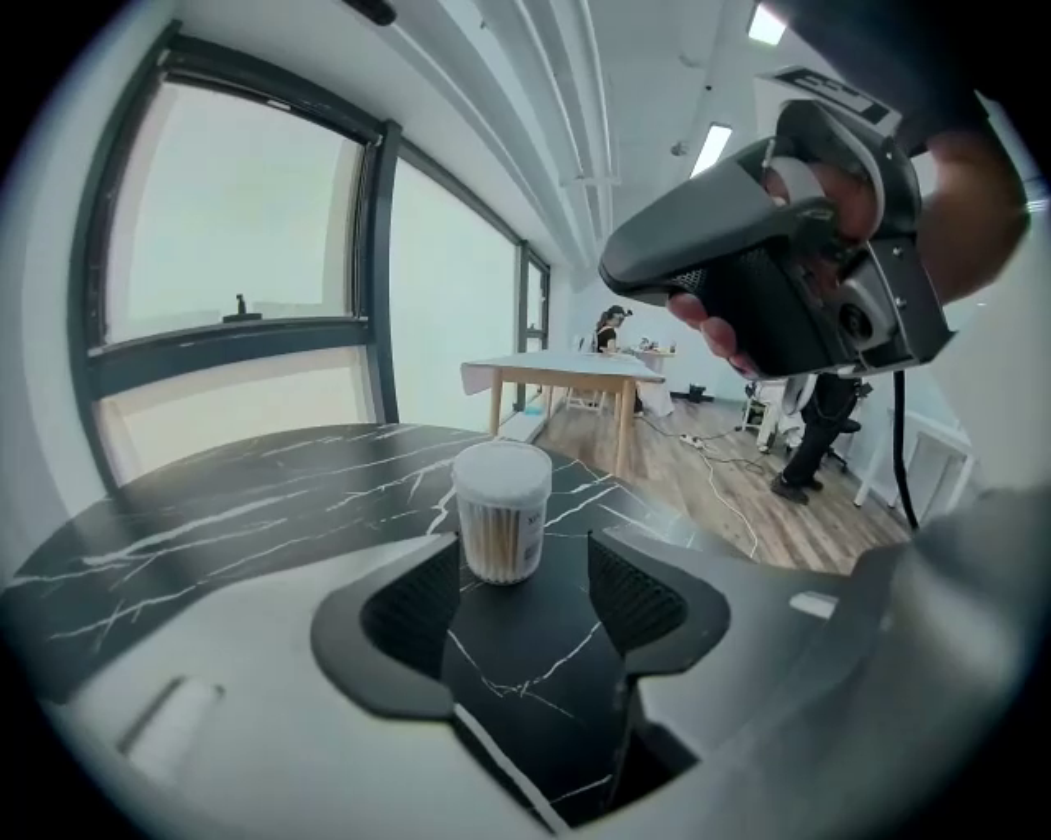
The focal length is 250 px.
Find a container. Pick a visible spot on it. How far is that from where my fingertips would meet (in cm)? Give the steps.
Where the fingertips would meet: at (540, 526), depth ≈ 11.0 cm
Container: at (503, 512), depth ≈ 12.0 cm
Ahead = object depth - fingertip depth = 12.0 - 11.0 = 1.0 cm
Right of the fingertips ≈ -1.8 cm
Down from the fingertips ≈ -0.3 cm
Total distance = √(ahead² + right² + down²) = √(1.0² + (-1.8)² + (-0.3)²) = 2.1 cm
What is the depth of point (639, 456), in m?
1.817
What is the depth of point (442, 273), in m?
1.224
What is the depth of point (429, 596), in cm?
8.1
